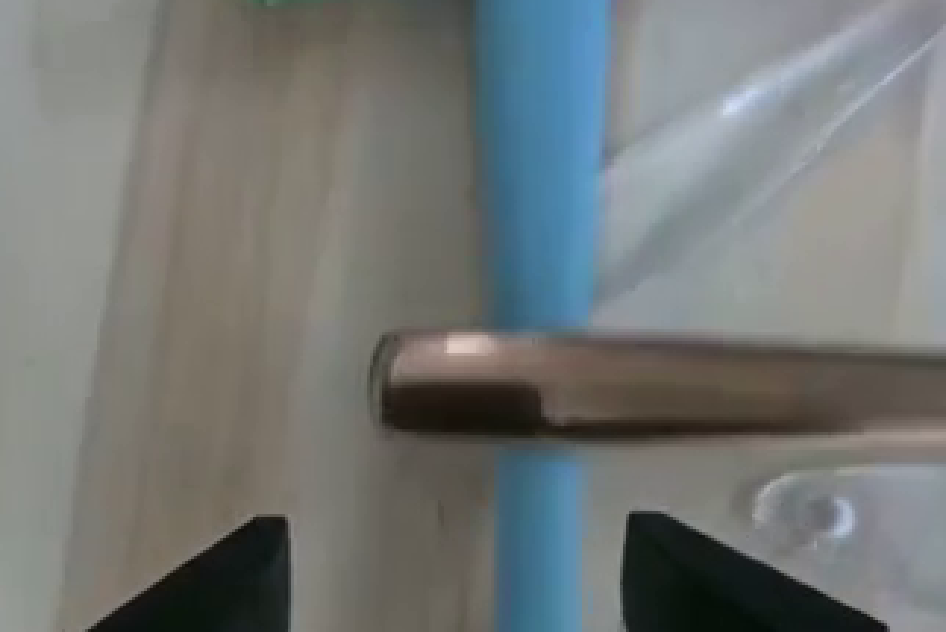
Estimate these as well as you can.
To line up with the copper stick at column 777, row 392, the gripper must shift right.
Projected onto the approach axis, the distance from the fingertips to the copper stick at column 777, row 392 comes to 0.021 metres.
